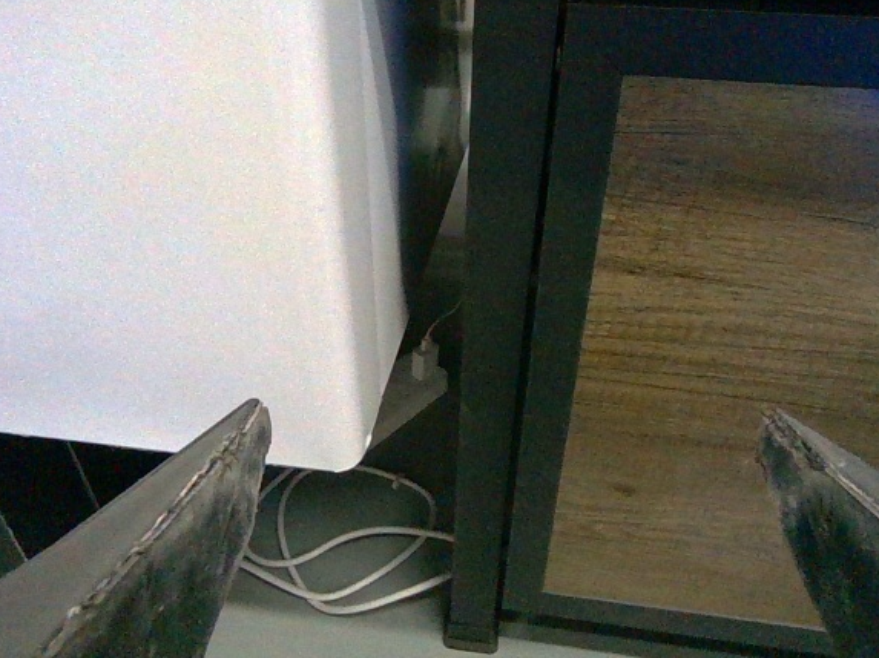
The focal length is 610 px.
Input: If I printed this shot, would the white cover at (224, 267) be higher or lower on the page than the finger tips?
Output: Higher.
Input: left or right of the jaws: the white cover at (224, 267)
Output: Left.
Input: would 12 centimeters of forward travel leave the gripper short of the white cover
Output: Yes.
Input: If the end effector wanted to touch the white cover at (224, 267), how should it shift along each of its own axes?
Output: 11.6 centimeters left, then 5.9 centimeters down, then 17.3 centimeters forward.
